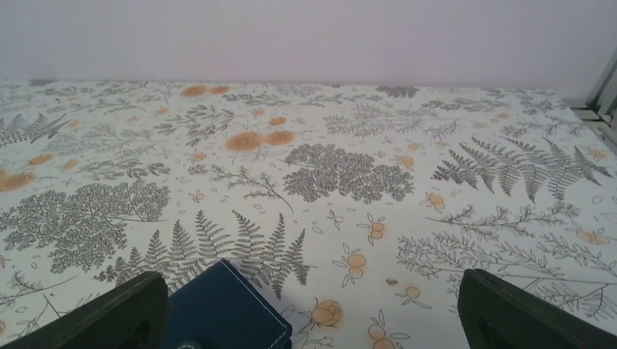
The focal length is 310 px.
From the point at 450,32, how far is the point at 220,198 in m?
0.347

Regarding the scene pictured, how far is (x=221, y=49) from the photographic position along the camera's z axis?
461 millimetres

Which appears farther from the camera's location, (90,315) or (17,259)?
(17,259)

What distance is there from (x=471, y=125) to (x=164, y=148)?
0.350 meters

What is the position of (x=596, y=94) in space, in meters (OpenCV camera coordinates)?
(0.373, -0.108, 0.403)

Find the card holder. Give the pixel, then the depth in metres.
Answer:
(219, 306), 0.183 metres

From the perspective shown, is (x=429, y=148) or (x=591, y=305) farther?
(x=429, y=148)

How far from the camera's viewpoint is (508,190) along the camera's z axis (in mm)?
271

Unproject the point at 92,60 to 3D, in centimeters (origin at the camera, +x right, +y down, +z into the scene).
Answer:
(-36.3, -19.4, 51.4)

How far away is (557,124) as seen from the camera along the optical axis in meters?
0.344

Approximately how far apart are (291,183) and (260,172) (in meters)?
0.037

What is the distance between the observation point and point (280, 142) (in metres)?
0.351

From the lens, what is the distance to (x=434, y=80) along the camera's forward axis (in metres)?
0.436

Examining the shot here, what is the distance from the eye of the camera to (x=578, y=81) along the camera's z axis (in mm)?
405

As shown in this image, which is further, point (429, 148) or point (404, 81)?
point (404, 81)

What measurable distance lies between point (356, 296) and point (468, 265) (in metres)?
0.083

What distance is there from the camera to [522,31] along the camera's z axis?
0.379 metres

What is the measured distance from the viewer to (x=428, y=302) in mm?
198
